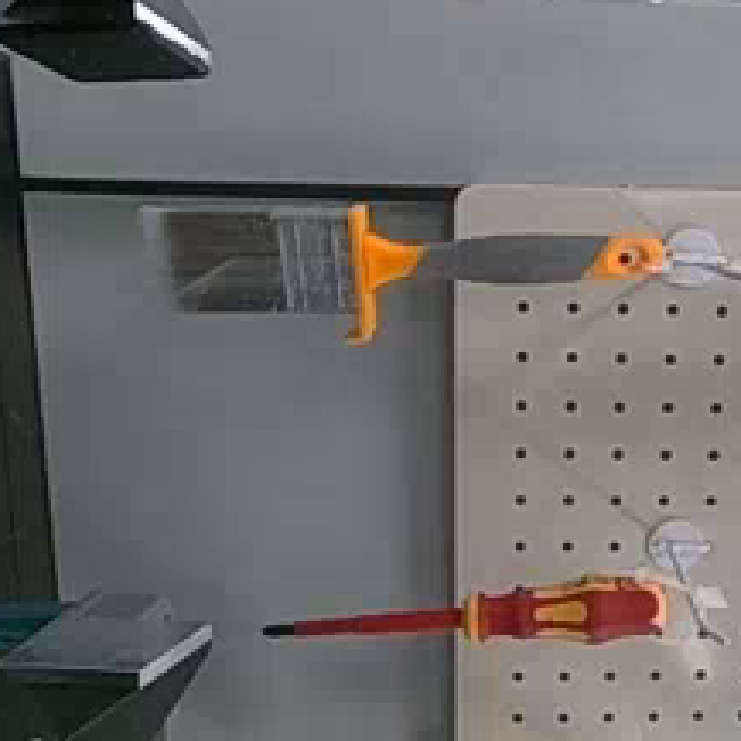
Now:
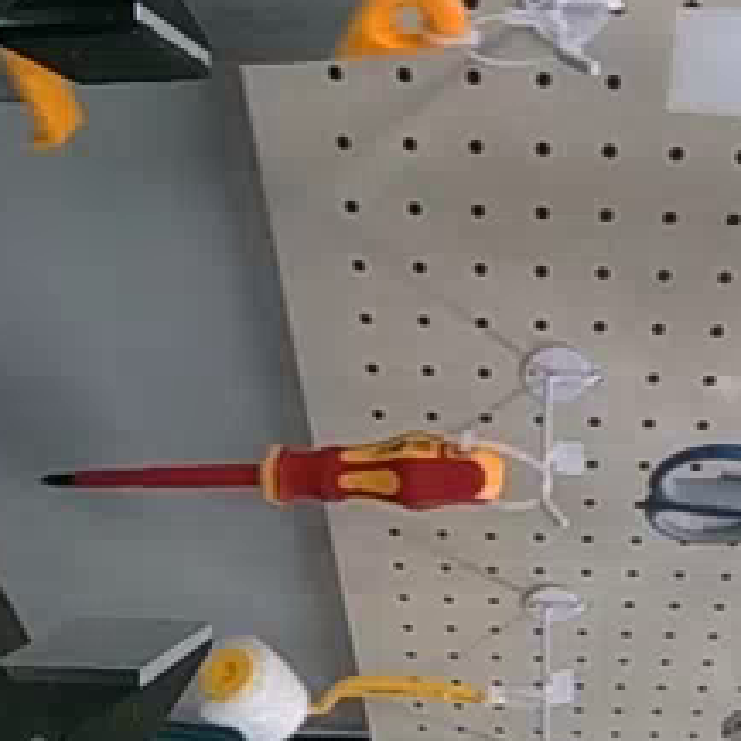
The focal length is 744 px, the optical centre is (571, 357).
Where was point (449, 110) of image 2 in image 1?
[603, 333]
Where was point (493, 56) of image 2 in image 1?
[638, 294]
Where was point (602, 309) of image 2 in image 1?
[713, 485]
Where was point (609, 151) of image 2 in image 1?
[719, 360]
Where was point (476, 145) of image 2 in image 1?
[621, 357]
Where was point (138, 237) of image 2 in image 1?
[329, 440]
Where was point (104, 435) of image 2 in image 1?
[247, 632]
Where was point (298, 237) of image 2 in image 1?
[476, 431]
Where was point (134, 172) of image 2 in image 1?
[340, 387]
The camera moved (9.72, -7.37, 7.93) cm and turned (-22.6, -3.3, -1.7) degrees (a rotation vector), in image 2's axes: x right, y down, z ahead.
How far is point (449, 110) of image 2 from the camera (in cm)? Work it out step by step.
Same point in image 1: (603, 333)
Lens distortion: small
Without the rotation = (603, 333) rotated by (22.6, 3.3, 1.7) degrees = (657, 20)
Parallax in x = 657 - 449 = 208 px
Pixels from centre = 657 - 571 = 86 px
Depth = (focal length * move right - pixels from centre * move ahead) / parallax = (744 * 9.72 - 86 * 7.93) / 208 = (7231.68 - 681.98) / 208 = 6549.7 / 208 = 31.5 cm
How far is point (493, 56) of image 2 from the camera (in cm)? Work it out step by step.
Same point in image 1: (638, 294)
Lens distortion: small
Without the rotation = (638, 294) rotated by (22.6, 3.3, 1.7) degrees = (700, -28)
Parallax in x = 700 - 493 = 207 px
Pixels from centre = 700 - 571 = 129 px
Depth = (focal length * move right - pixels from centre * move ahead) / parallax = (744 * 9.72 - 129 * 7.93) / 207 = (7231.68 - 1022.97) / 207 = 6208.71 / 207 = 30.0 cm
